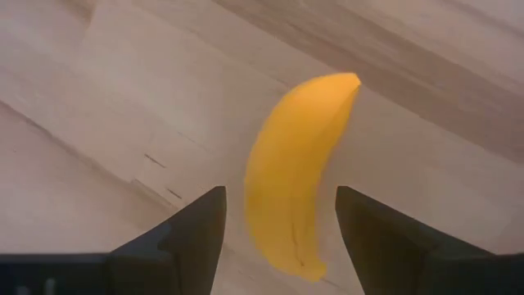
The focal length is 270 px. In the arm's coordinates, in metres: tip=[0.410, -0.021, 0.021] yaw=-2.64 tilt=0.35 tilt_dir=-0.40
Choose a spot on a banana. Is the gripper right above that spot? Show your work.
Banana: at (291, 175)
Where the gripper would land: (287, 189)
Gap right in the image ≈ 0.002 m
Gap up in the image ≈ 0.007 m
Image right, in the arm's axes = (cos(yaw), sin(yaw)) = (cos(-2.64), sin(-2.64)) = (-0.877, -0.481)
Image up, in the arm's axes = (-sin(yaw), cos(yaw)) = (0.481, -0.877)
Move = gap right * image right + gap up * image up = 0.002 * (-0.877, -0.481) + 0.007 * (0.481, -0.877) = (0.002, -0.007) m
Target = tip + move = (0.410, -0.021) + (0.002, -0.007) = (0.412, -0.028) m
Distance to move = sqrt(0.002^2 + (-0.007)^2) = 0.007 m
Lined up (within 0.02 m)? 0.007 < 0.02, so yes
